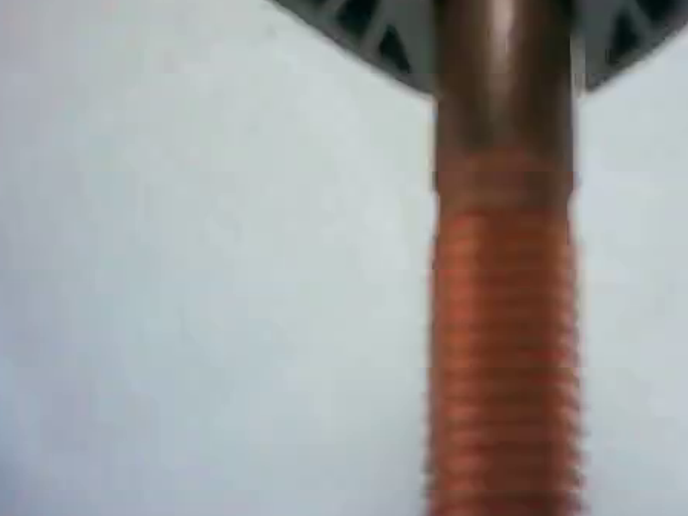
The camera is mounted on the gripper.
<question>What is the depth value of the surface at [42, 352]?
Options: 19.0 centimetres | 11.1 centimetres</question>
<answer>19.0 centimetres</answer>
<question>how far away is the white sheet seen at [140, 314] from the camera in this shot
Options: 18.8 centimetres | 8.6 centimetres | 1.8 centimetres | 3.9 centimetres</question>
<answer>18.8 centimetres</answer>
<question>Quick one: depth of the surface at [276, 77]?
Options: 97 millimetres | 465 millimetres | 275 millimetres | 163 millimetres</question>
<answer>163 millimetres</answer>
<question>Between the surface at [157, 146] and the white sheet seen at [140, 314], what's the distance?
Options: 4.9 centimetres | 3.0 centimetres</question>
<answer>4.9 centimetres</answer>
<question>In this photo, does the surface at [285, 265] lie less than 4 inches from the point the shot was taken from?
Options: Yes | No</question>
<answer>No</answer>
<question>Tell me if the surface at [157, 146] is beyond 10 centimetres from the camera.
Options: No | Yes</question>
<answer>Yes</answer>
